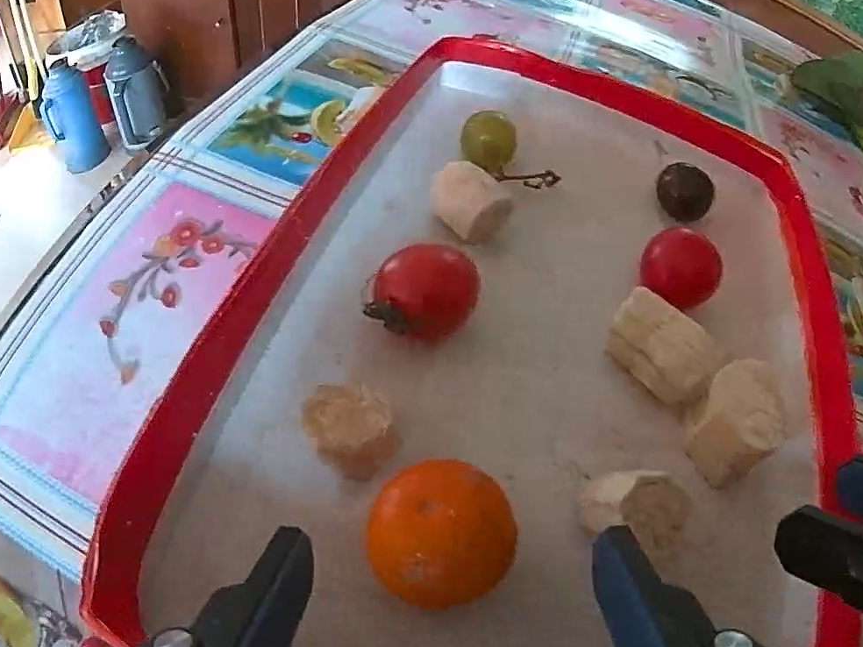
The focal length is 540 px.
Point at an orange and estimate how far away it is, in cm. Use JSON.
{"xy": [441, 534], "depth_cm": 11.4}
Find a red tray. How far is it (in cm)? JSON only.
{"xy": [131, 471], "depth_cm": 11.5}
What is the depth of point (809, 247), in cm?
19.9
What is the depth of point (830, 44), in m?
0.812
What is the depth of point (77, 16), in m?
1.174
